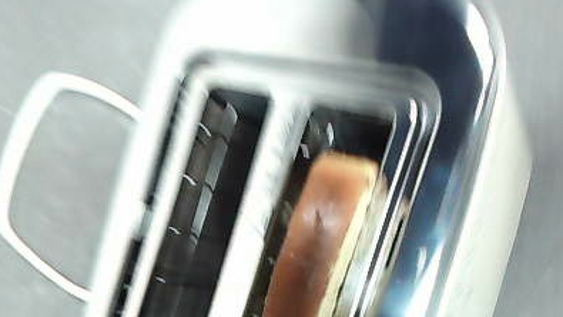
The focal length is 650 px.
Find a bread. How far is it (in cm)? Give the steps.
Position in the image: (312, 296)
Endpoints: (269, 282), (334, 301)
Apparent size = √((334 − 269)² + (301 − 282)²) = 68 px
True size ≈ 2.5 cm
Depth = focal length × true size ÷ apparent size = 650 × 2.5 ÷ 68 = 23.9 cm
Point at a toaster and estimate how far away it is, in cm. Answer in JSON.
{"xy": [462, 253], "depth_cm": 25.8}
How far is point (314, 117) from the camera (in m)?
0.279
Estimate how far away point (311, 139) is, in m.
0.282
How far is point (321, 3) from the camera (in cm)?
27.5
